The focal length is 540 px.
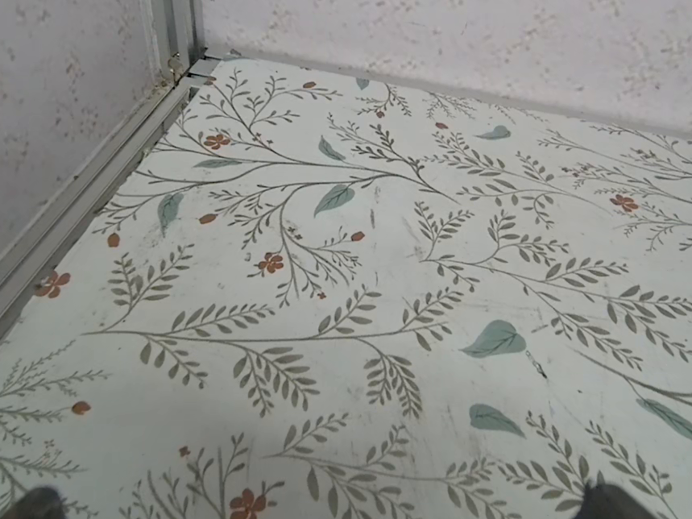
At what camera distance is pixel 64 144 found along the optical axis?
0.365m

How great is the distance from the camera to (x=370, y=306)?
10.73 inches

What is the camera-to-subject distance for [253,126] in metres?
0.364

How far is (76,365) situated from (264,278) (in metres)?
0.092

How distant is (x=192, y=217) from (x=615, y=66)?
0.339 m

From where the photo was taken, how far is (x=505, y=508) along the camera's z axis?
0.216 meters

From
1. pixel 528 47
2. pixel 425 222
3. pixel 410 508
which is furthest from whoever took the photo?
pixel 528 47

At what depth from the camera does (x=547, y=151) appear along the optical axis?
1.214ft

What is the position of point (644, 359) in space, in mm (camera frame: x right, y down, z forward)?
(141, 43, 266)

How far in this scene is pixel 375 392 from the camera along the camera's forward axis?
0.799ft

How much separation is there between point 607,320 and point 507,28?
23.9cm

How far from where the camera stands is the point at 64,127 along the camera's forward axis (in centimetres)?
36.2

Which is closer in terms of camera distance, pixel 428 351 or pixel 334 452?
pixel 334 452

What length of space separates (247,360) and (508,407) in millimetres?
116

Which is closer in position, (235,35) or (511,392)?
(511,392)

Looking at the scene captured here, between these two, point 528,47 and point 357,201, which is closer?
point 357,201

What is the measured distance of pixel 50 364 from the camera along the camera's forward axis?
0.239 meters

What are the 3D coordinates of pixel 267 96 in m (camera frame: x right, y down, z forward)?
(-0.060, -0.114, 0.391)

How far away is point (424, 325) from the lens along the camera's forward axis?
0.269 meters

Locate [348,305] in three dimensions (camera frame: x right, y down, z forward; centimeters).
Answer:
(0.0, 2.1, 27.3)

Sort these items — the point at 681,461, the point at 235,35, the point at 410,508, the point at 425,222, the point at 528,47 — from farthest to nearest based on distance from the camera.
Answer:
the point at 235,35 > the point at 528,47 > the point at 425,222 > the point at 681,461 > the point at 410,508

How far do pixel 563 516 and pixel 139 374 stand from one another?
179 mm

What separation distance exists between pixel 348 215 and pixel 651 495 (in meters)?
0.185
